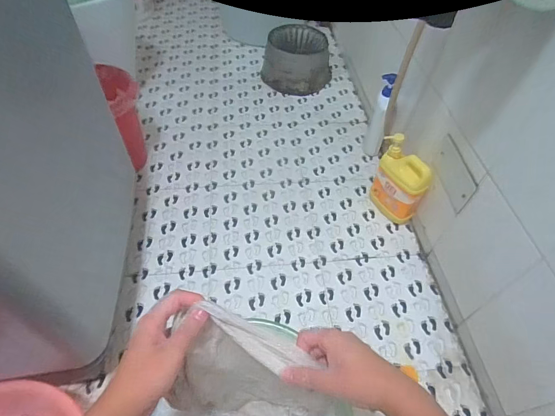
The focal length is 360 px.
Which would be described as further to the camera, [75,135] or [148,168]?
[148,168]

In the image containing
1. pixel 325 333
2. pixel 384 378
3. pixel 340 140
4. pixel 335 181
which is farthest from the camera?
pixel 340 140

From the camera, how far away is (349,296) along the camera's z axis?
918 mm

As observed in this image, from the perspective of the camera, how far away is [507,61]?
0.653 meters

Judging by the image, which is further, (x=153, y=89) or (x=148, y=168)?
(x=153, y=89)

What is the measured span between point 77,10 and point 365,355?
1096 mm

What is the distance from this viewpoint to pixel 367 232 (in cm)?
103.9

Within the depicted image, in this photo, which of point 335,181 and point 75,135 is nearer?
point 75,135

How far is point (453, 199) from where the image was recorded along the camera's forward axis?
0.839 m

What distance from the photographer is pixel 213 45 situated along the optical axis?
1.644 metres

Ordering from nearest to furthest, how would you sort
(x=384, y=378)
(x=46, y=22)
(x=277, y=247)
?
(x=384, y=378), (x=46, y=22), (x=277, y=247)

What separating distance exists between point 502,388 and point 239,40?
1626 millimetres

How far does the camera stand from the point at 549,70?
1.845 feet

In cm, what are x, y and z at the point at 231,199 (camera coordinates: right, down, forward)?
(-14.0, -2.6, 109.6)

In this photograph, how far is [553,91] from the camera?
0.560 metres

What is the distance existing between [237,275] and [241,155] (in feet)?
1.487

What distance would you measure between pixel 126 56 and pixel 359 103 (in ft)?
2.800

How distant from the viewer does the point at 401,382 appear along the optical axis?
1.136 ft

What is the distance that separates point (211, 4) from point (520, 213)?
6.028 ft

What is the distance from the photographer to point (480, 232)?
2.469 feet

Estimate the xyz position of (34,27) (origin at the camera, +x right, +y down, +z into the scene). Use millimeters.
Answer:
(-369, -273, 545)

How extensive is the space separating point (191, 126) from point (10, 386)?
2.961 feet

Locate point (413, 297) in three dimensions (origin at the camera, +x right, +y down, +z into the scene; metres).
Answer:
(0.352, 0.232, 0.915)
